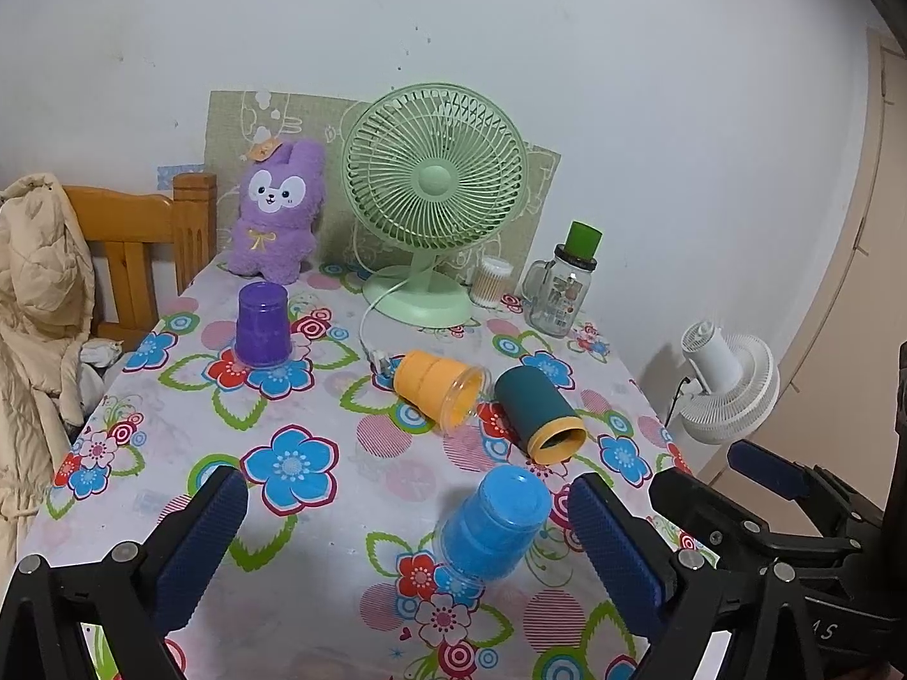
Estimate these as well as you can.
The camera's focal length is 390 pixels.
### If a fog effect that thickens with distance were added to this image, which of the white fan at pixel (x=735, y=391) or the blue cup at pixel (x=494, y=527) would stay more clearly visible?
The blue cup

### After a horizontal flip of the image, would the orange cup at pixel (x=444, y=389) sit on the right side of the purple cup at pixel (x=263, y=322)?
No

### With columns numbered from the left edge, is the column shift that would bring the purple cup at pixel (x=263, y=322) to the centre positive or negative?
Positive

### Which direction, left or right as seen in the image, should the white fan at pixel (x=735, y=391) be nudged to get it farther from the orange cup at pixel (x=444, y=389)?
Right

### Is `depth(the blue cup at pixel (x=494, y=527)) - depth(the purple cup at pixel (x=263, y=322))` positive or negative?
Negative

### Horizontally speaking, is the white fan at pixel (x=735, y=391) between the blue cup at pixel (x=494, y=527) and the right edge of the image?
Yes

